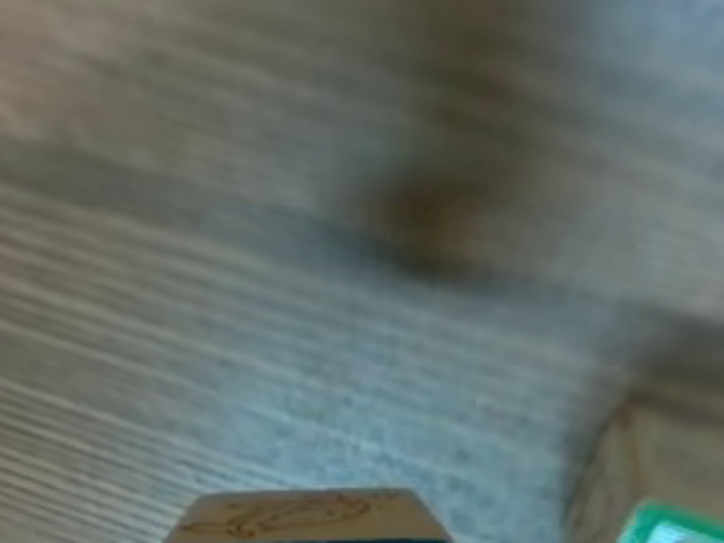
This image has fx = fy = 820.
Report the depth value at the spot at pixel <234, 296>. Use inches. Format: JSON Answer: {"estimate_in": 6.0}
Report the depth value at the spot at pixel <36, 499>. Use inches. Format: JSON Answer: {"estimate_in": 6.9}
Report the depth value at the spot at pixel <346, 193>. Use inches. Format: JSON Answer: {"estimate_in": 5.7}
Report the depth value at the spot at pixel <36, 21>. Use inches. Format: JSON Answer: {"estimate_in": 5.7}
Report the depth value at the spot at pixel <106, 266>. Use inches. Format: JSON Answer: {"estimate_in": 6.1}
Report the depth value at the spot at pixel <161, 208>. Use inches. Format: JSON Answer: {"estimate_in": 5.9}
